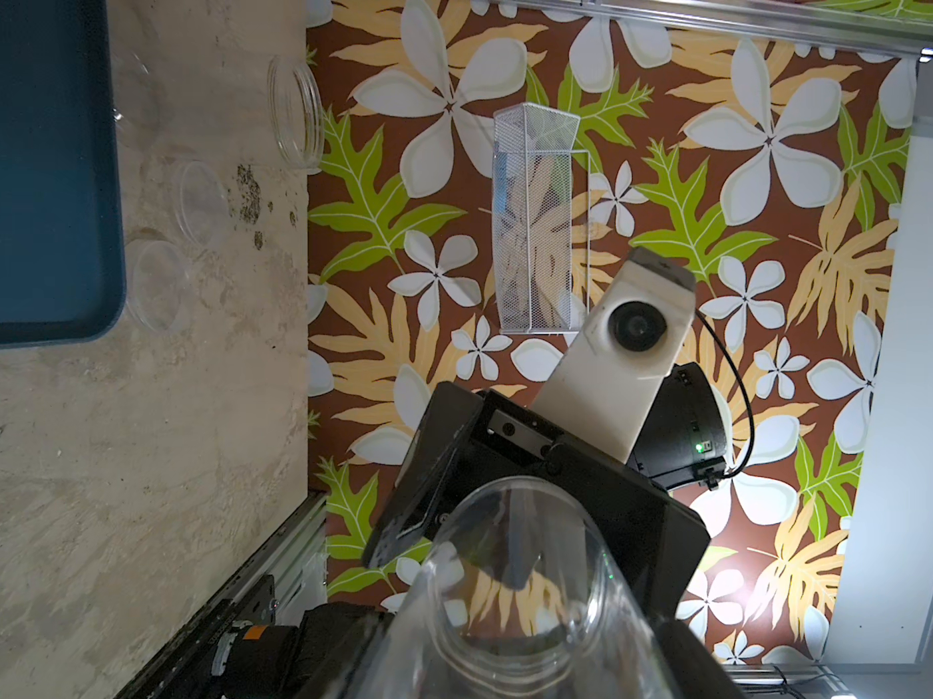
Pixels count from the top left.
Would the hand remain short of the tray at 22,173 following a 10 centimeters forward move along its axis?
Yep.
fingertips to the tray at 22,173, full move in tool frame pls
Left 260 millimeters / up 80 millimeters / forward 195 millimeters.
